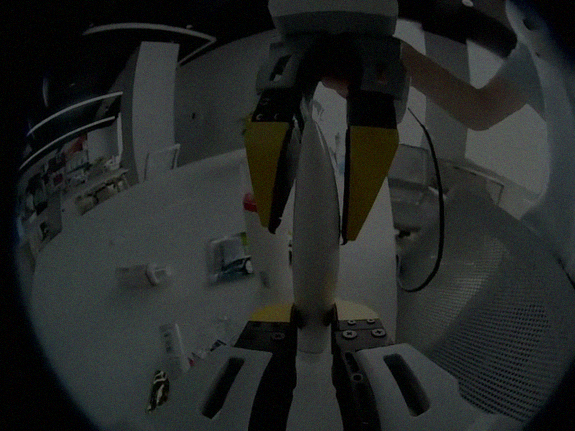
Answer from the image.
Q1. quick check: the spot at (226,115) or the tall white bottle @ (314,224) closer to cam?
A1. the tall white bottle @ (314,224)

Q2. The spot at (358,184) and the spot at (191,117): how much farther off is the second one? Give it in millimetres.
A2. about 2221 millimeters

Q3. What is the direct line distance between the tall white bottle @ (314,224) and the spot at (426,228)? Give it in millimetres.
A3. about 269 millimeters

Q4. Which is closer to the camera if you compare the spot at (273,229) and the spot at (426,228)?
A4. the spot at (273,229)

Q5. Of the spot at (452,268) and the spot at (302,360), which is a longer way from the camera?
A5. the spot at (452,268)

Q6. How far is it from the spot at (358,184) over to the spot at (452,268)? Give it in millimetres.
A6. about 238 millimeters

